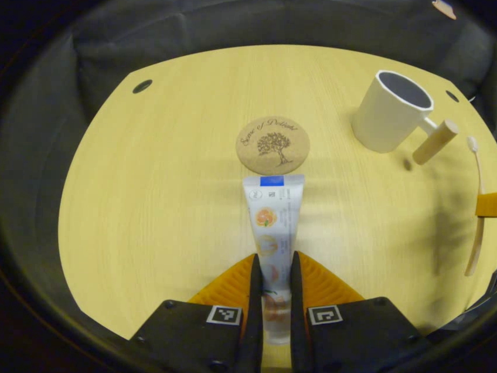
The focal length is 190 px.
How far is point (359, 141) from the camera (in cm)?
28.3
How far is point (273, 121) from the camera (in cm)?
30.1
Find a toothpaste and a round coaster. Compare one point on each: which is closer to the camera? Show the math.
Toothpaste: at (277, 235), depth ≈ 10.5 cm
Round coaster: at (272, 144), depth ≈ 27.8 cm
Comparison: 10.5 < 27.8
Closer to the camera: toothpaste
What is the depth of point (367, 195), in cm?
24.3
